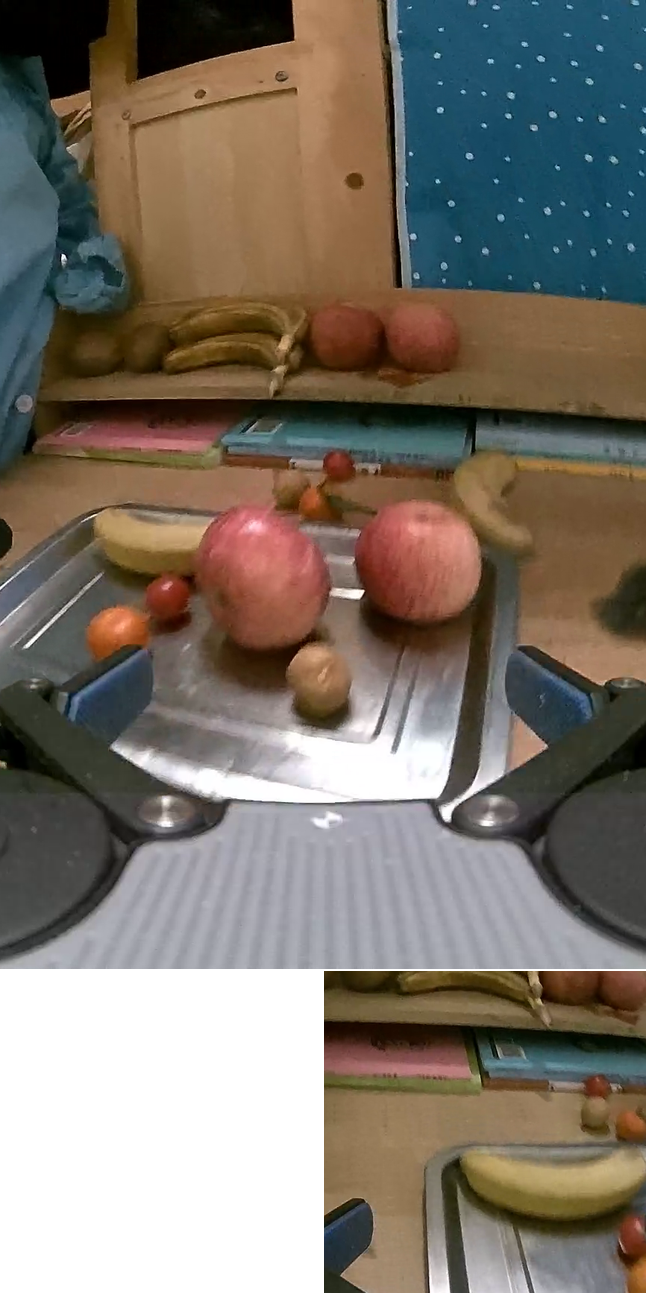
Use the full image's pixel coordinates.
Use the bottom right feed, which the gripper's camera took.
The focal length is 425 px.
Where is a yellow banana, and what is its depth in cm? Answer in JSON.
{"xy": [552, 1184], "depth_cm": 24.6}
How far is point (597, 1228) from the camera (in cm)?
25.4
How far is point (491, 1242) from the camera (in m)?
0.233
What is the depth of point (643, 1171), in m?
0.270
